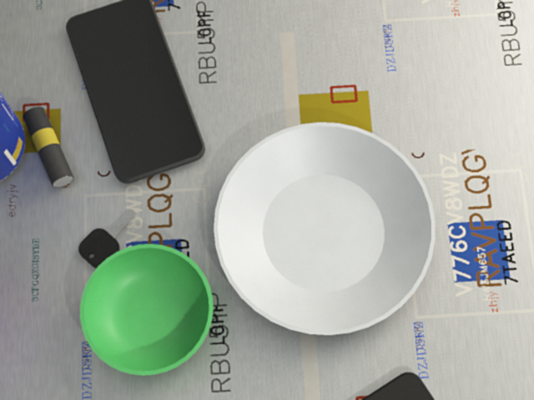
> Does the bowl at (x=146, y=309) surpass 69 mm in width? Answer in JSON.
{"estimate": true}
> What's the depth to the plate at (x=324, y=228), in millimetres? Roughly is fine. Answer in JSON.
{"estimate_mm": 773}
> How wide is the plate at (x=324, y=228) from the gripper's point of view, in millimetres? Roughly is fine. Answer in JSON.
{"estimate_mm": 167}
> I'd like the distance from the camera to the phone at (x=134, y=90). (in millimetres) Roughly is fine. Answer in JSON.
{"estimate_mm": 806}
